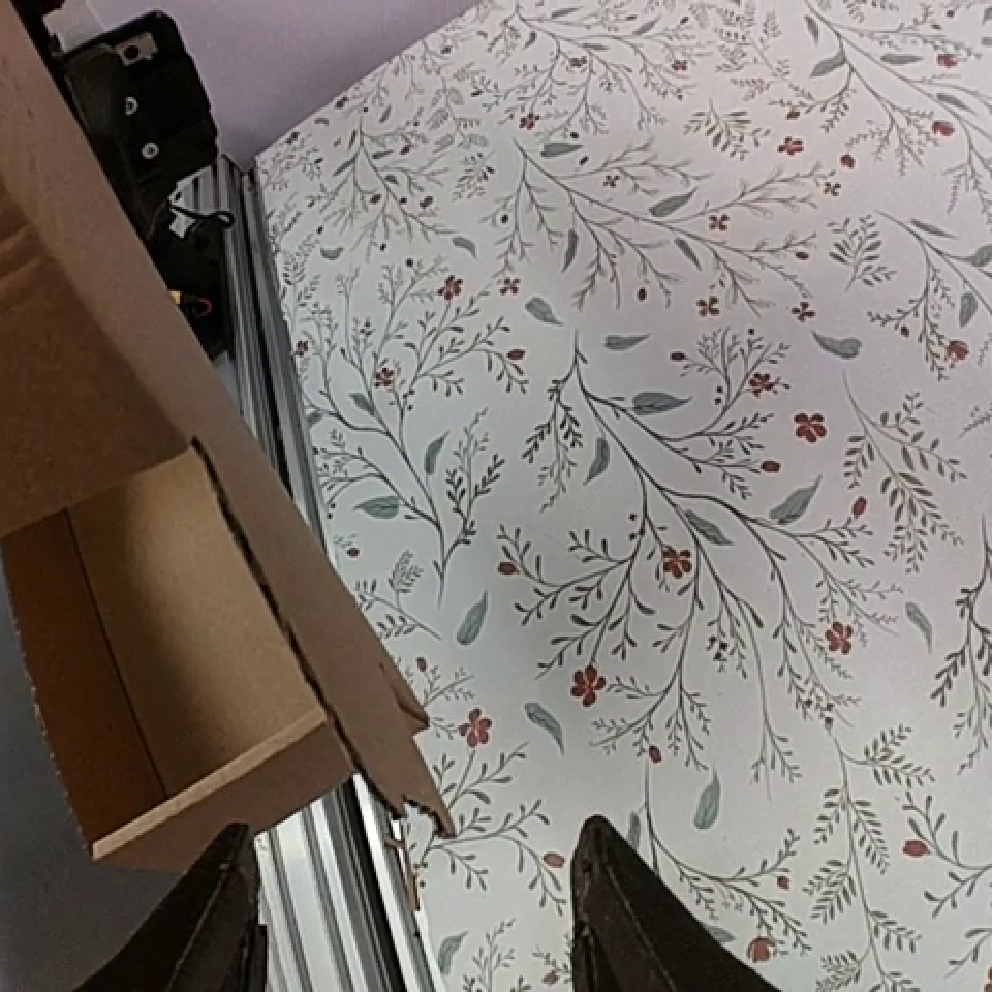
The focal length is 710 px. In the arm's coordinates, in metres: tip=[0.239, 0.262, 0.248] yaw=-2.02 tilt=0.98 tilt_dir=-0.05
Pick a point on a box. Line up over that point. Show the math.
Box: pixel (34, 404)
Where the gripper would land: (688, 800)
Gap right in the image ~ -0.012 m
Gap up in the image ~ 0.048 m
Image right, in the arm's axes = (cos(yaw), sin(yaw)) = (cos(-2.02), sin(-2.02)) = (-0.434, -0.901)
Image up, in the arm's axes = (-sin(yaw), cos(yaw)) = (0.901, -0.434)
Move = gap right * image right + gap up * image up = -0.012 * (-0.434, -0.901) + 0.048 * (0.901, -0.434) = (0.048, -0.010) m
Target = tip + move = (0.239, 0.262) + (0.048, -0.010) = (0.287, 0.252) m
Length of the move = sqrt(0.048**2 + (-0.010)**2) = 0.049 m
Already lined up (within 0.02 m)? 0.049 >= 0.02, so no
